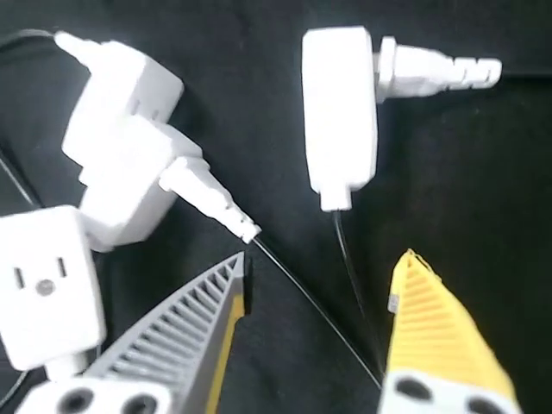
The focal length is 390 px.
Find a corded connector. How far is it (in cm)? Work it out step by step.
Pixel: (431, 70)
Edge pixels: (377, 69), (501, 69)
Span in the image = 501 - 377 = 124 px
Physical span ~ 3.9 cm
Depth = focal length * physical span / span in the image = 390 * 3.9 / 124 = 12.3 cm
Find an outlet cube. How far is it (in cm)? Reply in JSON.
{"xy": [43, 285], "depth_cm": 12.5}
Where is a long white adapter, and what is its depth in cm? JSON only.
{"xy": [338, 113], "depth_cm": 11.4}
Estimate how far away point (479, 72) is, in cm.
12.1
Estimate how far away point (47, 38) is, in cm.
19.7
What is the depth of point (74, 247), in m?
0.129
